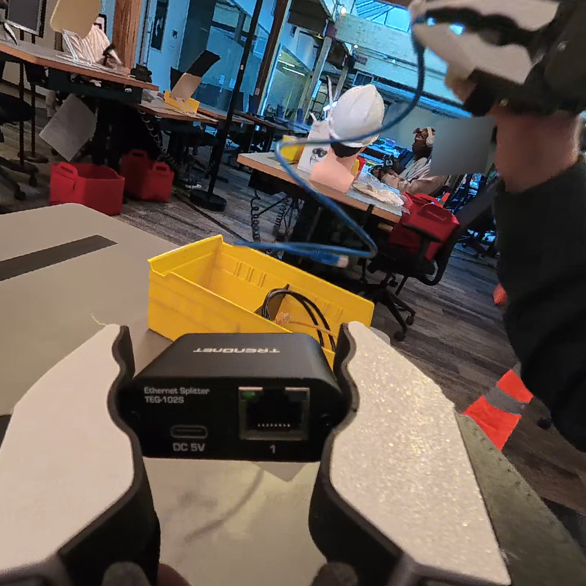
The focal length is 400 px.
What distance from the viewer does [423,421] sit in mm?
88

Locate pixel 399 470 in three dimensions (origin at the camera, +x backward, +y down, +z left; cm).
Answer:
(-7.5, 3.4, -1.9)

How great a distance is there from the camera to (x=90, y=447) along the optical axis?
0.070 metres

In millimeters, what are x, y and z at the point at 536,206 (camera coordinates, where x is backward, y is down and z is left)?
(-446, -74, -225)

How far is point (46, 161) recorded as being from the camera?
351.5 cm

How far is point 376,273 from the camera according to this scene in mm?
3771

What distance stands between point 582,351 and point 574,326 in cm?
2.6

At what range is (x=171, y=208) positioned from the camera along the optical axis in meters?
3.616

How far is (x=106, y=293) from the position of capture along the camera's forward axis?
59.7 centimetres

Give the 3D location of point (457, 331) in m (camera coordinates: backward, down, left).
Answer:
(-3.333, 0.343, -1.227)

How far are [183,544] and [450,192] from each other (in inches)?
127.88

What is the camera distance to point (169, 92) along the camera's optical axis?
11.966ft

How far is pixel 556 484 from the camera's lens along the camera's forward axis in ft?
6.328

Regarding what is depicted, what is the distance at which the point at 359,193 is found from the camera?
6.726 feet
